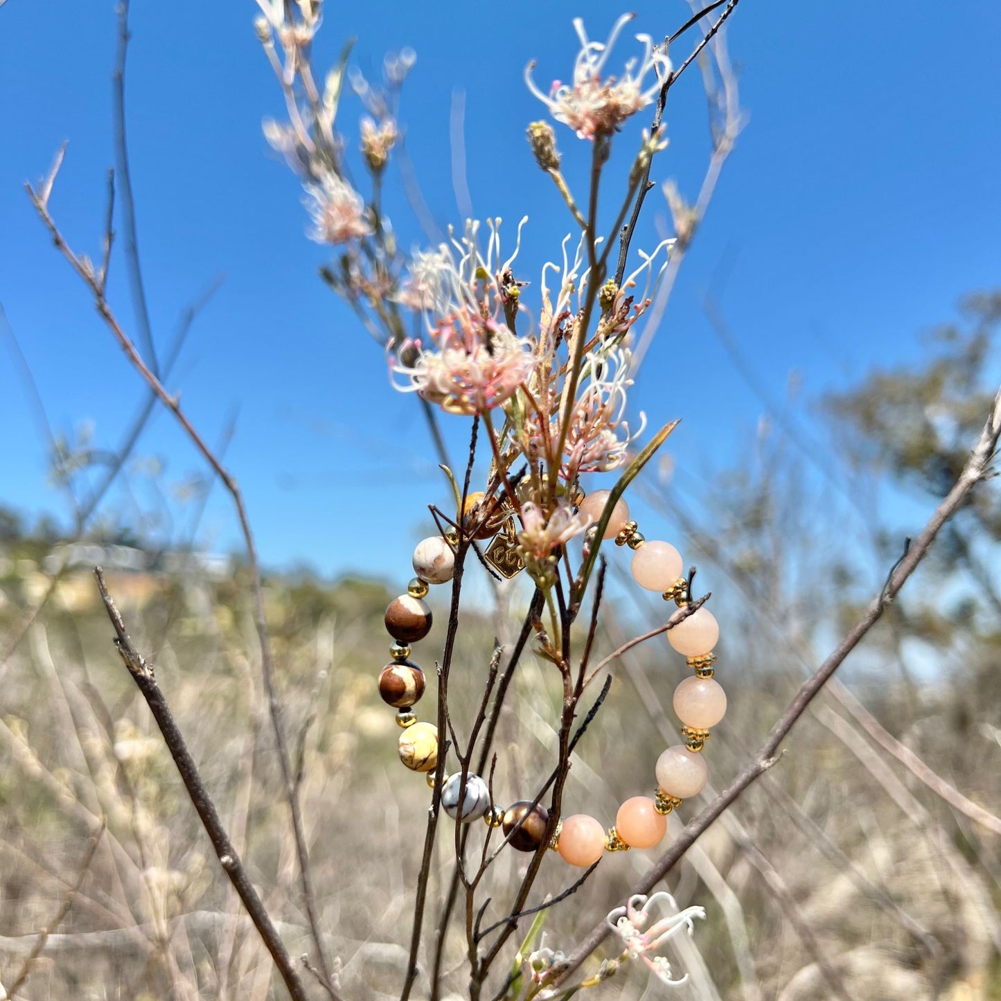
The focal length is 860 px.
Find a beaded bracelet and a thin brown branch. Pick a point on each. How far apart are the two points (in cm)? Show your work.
Beaded bracelet: at (528, 815), depth ≈ 14.5 cm
Thin brown branch: at (247, 535), depth ≈ 20.5 cm
Gap across the image ≈ 8.0 cm
Depth gap = 20.5 - 14.5 = 6.0 cm
Distance = sqrt(gap across the image^2 + depth gap^2) = sqrt(8.0^2 + 6.0^2) = 10.0 cm
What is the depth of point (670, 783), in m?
0.157
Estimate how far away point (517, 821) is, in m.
0.148
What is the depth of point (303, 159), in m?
0.273
